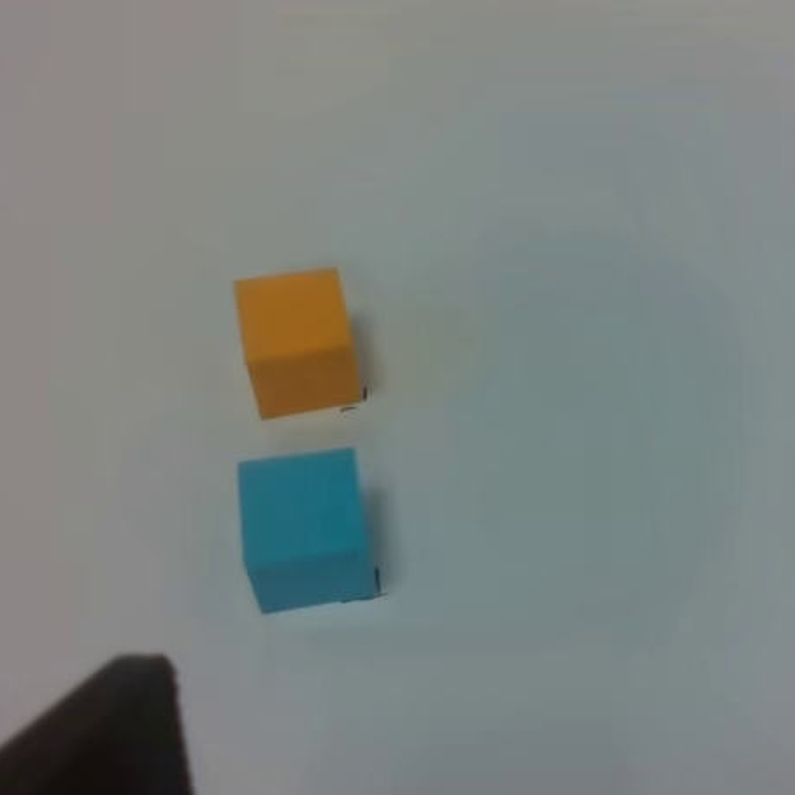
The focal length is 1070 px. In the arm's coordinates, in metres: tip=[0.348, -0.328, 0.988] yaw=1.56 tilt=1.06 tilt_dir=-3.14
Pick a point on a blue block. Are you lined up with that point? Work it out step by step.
Blue block: pixel (304, 529)
Spot straight below the gripper: below the picture
Error right in the picture ~ -0.065 m
Error up in the picture ~ 0.143 m
Picture right, in the arm's axes = (cos(yaw), sin(yaw)) = (cos(1.56), sin(1.56)) = (0.011, 1.000)
Picture up, in the arm's axes = (-sin(yaw), cos(yaw)) = (-1.000, 0.011)
Move = error right * picture right + error up * picture up = -0.065 * (0.011, 1.000) + 0.143 * (-1.000, 0.011) = (-0.144, -0.063) m
Goal = tip + move = (0.348, -0.328) + (-0.144, -0.063) = (0.204, -0.391) m
Distance to move = sqrt((-0.144)**2 + (-0.063)**2) = 0.157 m
Lined up (within 0.02 m)? 0.157 >= 0.02, so no
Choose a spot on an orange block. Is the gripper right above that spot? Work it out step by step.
Orange block: pixel (297, 339)
Spot straight below the gripper: below the picture
Error right in the picture ~ -0.074 m
Error up in the picture ~ 0.223 m
Picture right, in the arm's axes = (cos(yaw), sin(yaw)) = (cos(1.56), sin(1.56)) = (0.011, 1.000)
Picture up, in the arm's axes = (-sin(yaw), cos(yaw)) = (-1.000, 0.011)
Move = error right * picture right + error up * picture up = -0.074 * (0.011, 1.000) + 0.223 * (-1.000, 0.011) = (-0.224, -0.072) m
Goal = tip + move = (0.348, -0.328) + (-0.224, -0.072) = (0.124, -0.400) m
Distance to move = sqrt((-0.224)**2 + (-0.072)**2) = 0.235 m
Lined up (within 0.02 m)? 0.235 >= 0.02, so no
